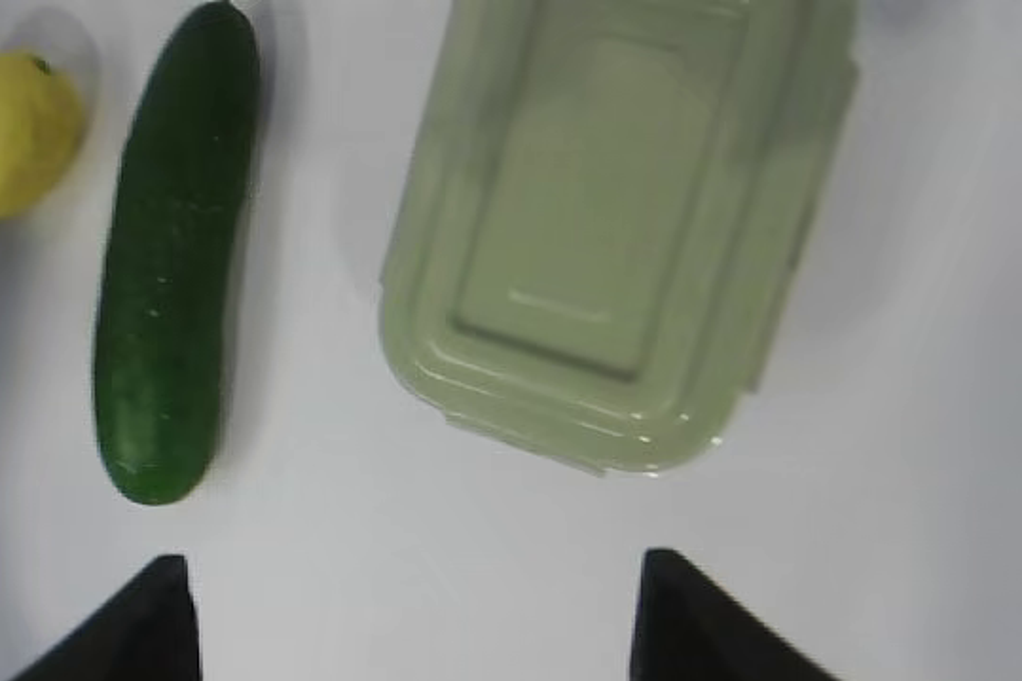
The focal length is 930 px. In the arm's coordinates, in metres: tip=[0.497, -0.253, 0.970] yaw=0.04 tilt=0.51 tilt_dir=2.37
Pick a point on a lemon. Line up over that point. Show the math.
Lemon: at (4, 122)
Going straight down, the gripper lands at: (612, 460)
Gap right in the image ≈ -0.211 m
Gap up in the image ≈ 0.118 m
Image right, in the arm's axes = (cos(yaw), sin(yaw)) = (cos(0.04), sin(0.04)) = (0.999, 0.040)
Image up, in the arm's axes = (-sin(yaw), cos(yaw)) = (-0.040, 0.999)
Move = gap right * image right + gap up * image up = -0.211 * (0.999, 0.040) + 0.118 * (-0.040, 0.999) = (-0.216, 0.109) m
Target = tip + move = (0.497, -0.253) + (-0.216, 0.109) = (0.281, -0.144) m
Length of the move = sqrt((-0.216)^2 + 0.109^2) = 0.242 m
Lined up before the move (within 0.02 m)? 0.242 >= 0.02, so no
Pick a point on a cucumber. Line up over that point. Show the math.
Cucumber: at (190, 150)
Going straight down, the gripper lands at: (612, 460)
Gap right in the image ≈ -0.136 m
Gap up in the image ≈ 0.103 m
Image right, in the arm's axes = (cos(yaw), sin(yaw)) = (cos(0.04), sin(0.04)) = (0.999, 0.040)
Image up, in the arm's axes = (-sin(yaw), cos(yaw)) = (-0.040, 0.999)
Move = gap right * image right + gap up * image up = -0.136 * (0.999, 0.040) + 0.103 * (-0.040, 0.999) = (-0.140, 0.097) m
Target = tip + move = (0.497, -0.253) + (-0.140, 0.097) = (0.357, -0.156) m
Length of the move = sqrt((-0.140)^2 + 0.097^2) = 0.170 m
Lined up before the move (within 0.02 m)? 0.170 >= 0.02, so no
